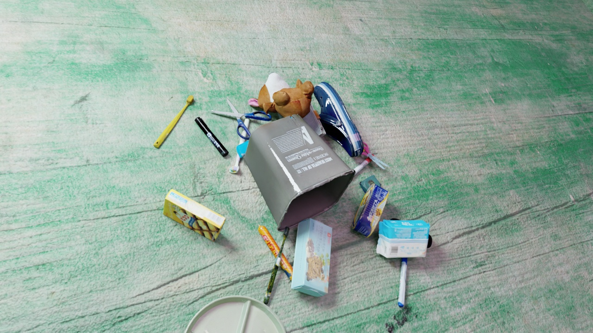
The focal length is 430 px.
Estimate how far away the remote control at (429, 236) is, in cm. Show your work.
Edges: (393, 218), (430, 247)
Physical size parallel to the image plane ≈ 13.0 cm
Apparent size = √((430 − 393)² + (247 − 218)²) = 47 px
Distance = focal length × physical size / apparent size = 430 × 13.0 / 47 = 118.9 cm
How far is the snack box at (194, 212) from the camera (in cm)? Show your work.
Edges: (164, 199), (220, 229)
Physical size parallel to the image plane ≈ 14.5 cm
Apparent size = √((220 − 164)² + (229 − 199)²) = 64 px
Distance = focal length × physical size / apparent size = 430 × 14.5 / 64 = 97.4 cm
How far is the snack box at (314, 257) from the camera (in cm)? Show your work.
Edges: (315, 220), (308, 294)
Physical size parallel to the image plane ≈ 18.1 cm
Apparent size = √((315 − 308)² + (294 − 220)²) = 74 px
Distance = focal length × physical size / apparent size = 430 × 18.1 / 74 = 105.2 cm
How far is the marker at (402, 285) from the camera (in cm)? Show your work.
Edges: (404, 258), (401, 307)
Physical size parallel to the image plane ≈ 12.9 cm
Apparent size = √((404 − 401)² + (307 − 258)²) = 49 px
Distance = focal length × physical size / apparent size = 430 × 12.9 / 49 = 113.2 cm
